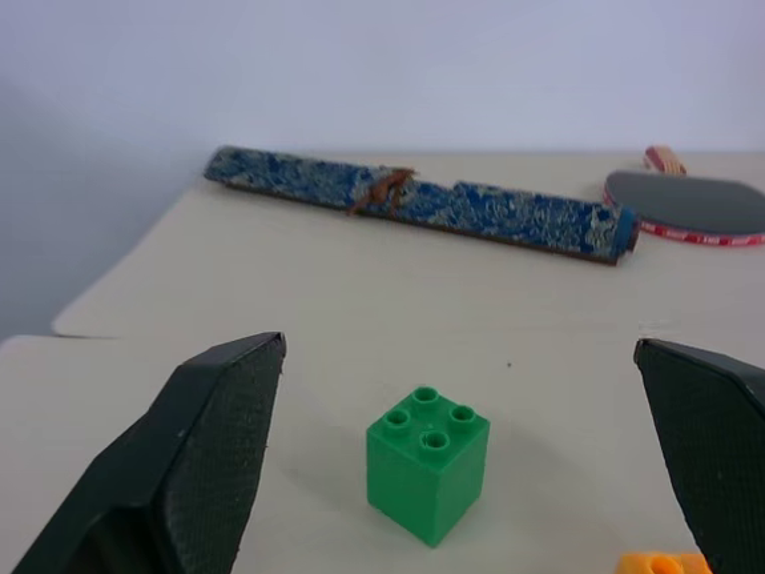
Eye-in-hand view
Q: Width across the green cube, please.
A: Probably around 4.5 cm.
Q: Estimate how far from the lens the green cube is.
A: The green cube sits about 16.4 cm away.
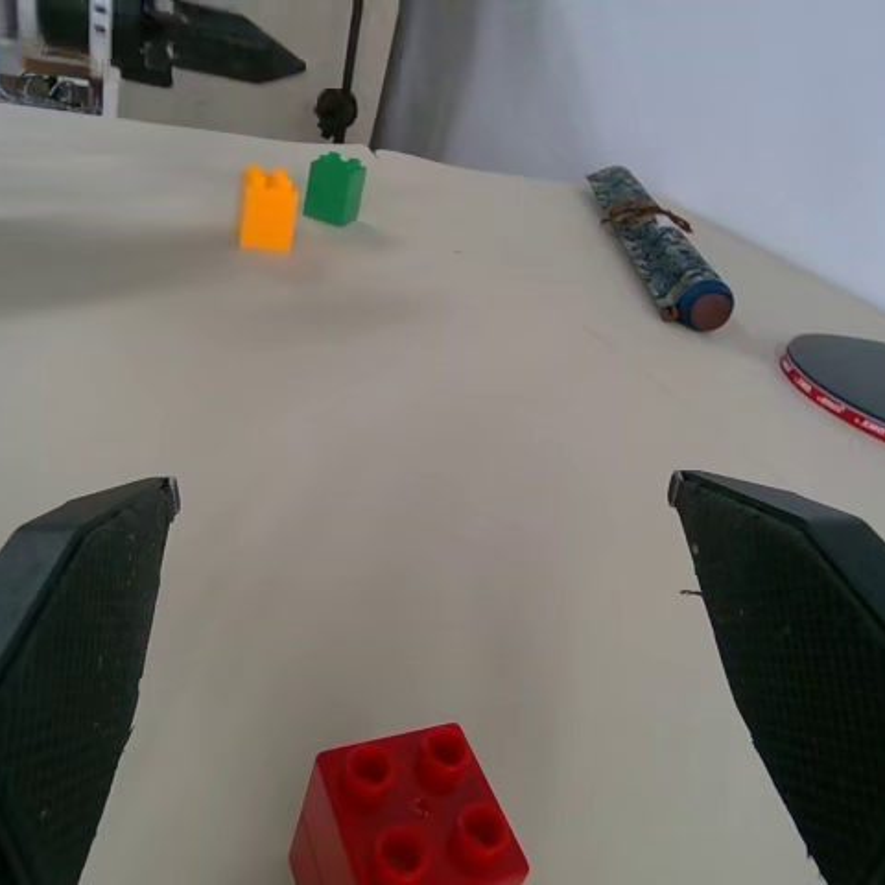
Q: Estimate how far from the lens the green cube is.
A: The green cube sits about 49.3 cm away.
